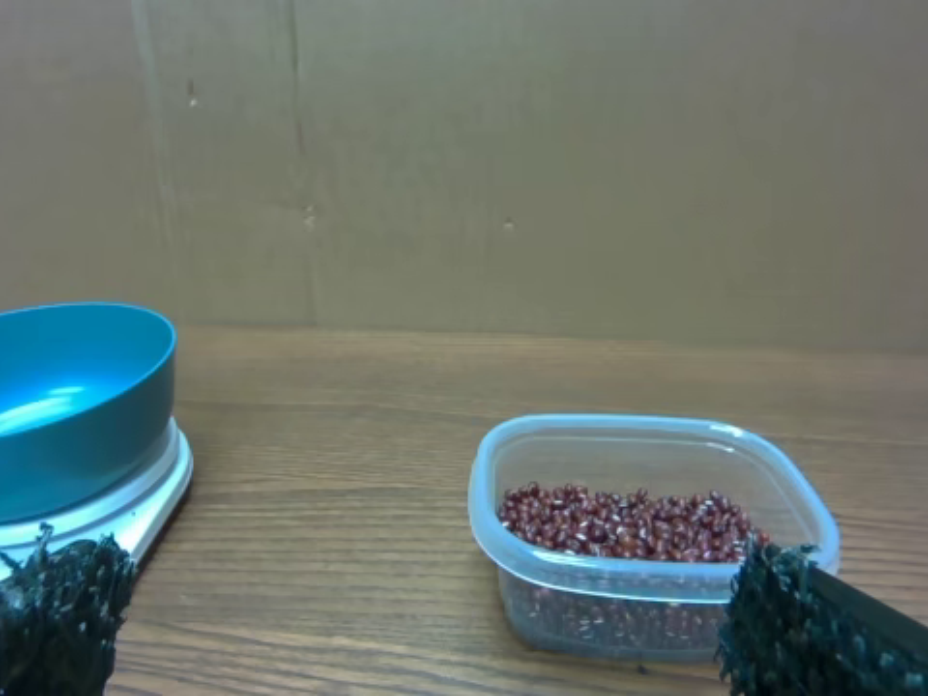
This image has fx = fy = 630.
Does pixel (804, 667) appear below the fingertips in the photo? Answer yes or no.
Yes.
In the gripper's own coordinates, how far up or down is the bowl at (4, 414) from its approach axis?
Down 13.6 centimeters.
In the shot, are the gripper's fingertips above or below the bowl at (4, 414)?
Below.
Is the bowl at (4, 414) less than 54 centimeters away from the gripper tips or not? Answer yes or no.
Yes.
